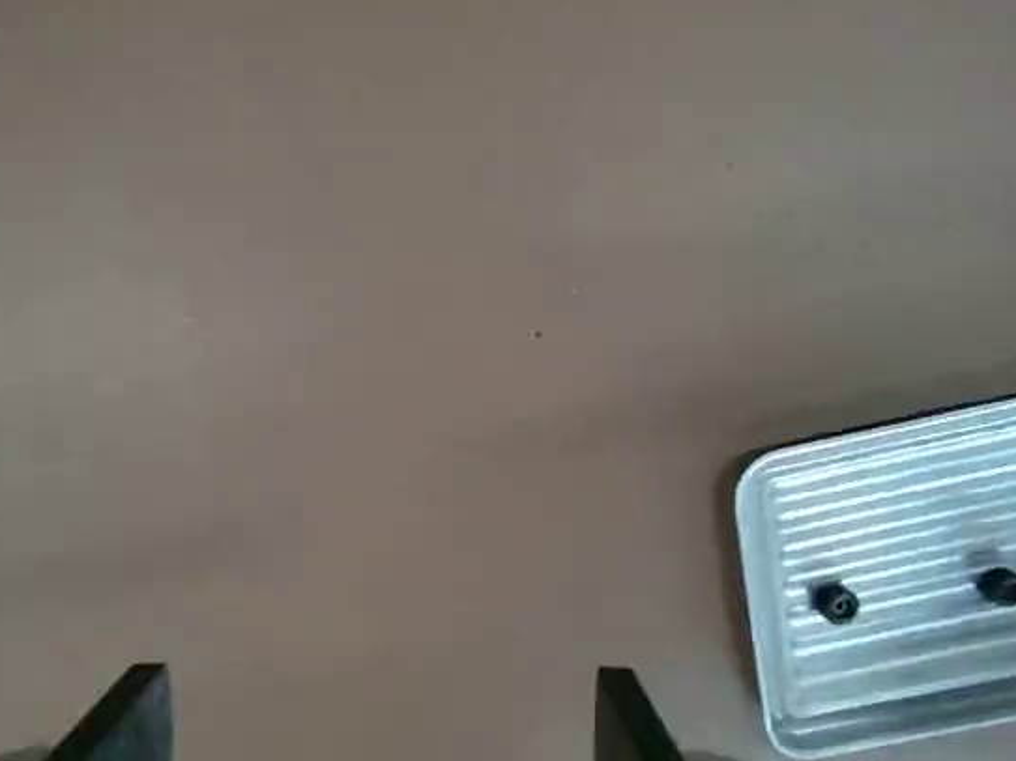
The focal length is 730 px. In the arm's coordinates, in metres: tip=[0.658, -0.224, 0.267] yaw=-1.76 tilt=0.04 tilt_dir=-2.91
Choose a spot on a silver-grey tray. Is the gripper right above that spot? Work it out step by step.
Silver-grey tray: pixel (899, 515)
Going straight down, the gripper lands at: (411, 452)
Gap right in the image ≈ 0.288 m
Gap up in the image ≈ -0.038 m
Image right, in the arm's axes = (cos(yaw), sin(yaw)) = (cos(-1.76), sin(-1.76)) = (-0.188, -0.982)
Image up, in the arm's axes = (-sin(yaw), cos(yaw)) = (0.982, -0.188)
Move = gap right × image right + gap up × image up = 0.288 × (-0.188, -0.982) + (-0.038) × (0.982, -0.188) = (-0.091, -0.276) m
Target = tip + move = (0.658, -0.224) + (-0.091, -0.276) = (0.567, -0.500) m
Distance to move = √((-0.091)² + (-0.276)²) = 0.291 m
Lined up (within 0.02 m)? 0.291 ≥ 0.02, so no
